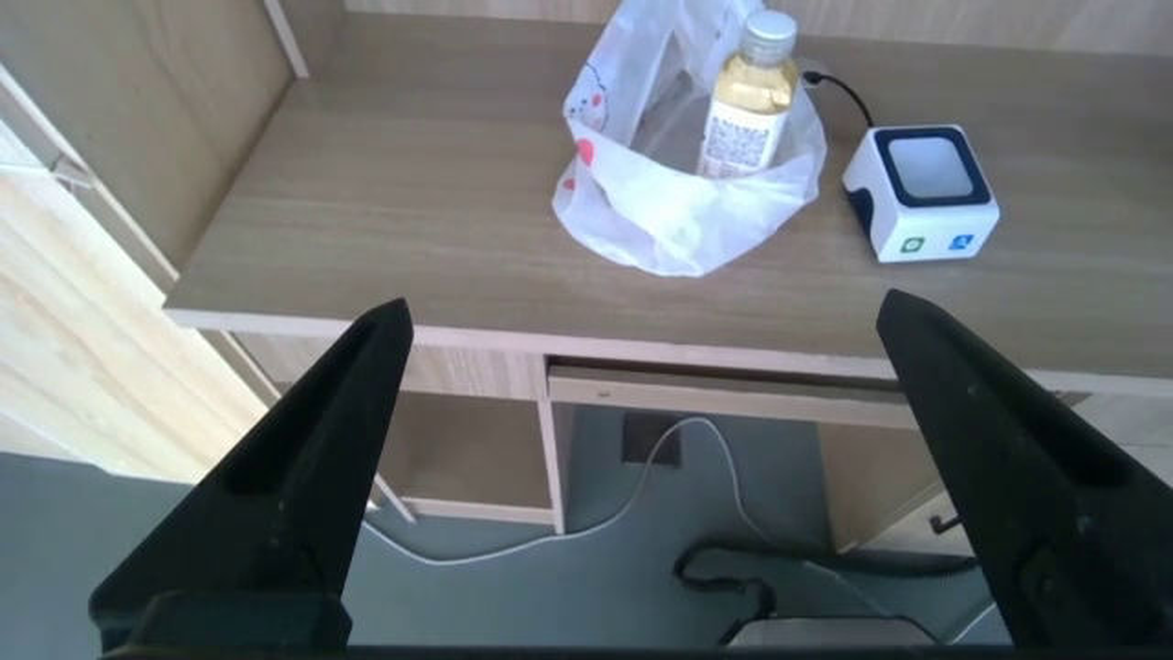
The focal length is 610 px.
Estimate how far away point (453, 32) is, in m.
0.735
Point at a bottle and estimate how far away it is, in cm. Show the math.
Position in the image: (756, 90)
Endpoints: (715, 85), (788, 109)
Size in the image = sqrt((788 - 715)**2 + (109 - 85)**2) = 77 px
True size ~ 5.8 cm
Distance = focal length * true size / size in the image = 610 * 5.8 / 77 = 45.9 cm
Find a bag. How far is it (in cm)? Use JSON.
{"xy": [666, 220], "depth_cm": 47.4}
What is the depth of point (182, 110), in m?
0.532
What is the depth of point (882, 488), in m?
0.904
